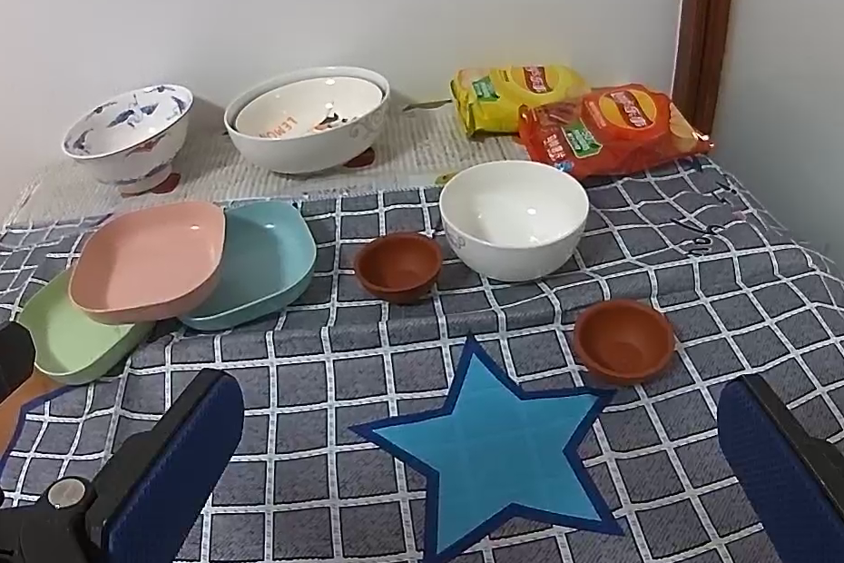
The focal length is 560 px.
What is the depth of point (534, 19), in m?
0.730
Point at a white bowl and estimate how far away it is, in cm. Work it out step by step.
Position in the image: (513, 217)
Edges: (443, 221), (585, 221)
Apparent size = 585 - 443 = 142 px
True size ~ 11.8 cm
Depth = focal length * true size / apparent size = 560 * 11.8 / 142 = 46.5 cm
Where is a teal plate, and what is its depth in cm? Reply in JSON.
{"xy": [270, 250], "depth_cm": 49.9}
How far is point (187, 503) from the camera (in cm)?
7.9
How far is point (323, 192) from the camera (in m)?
0.561
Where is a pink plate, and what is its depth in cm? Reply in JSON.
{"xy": [144, 267], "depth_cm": 43.5}
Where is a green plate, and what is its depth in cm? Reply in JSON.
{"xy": [79, 349], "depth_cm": 38.9}
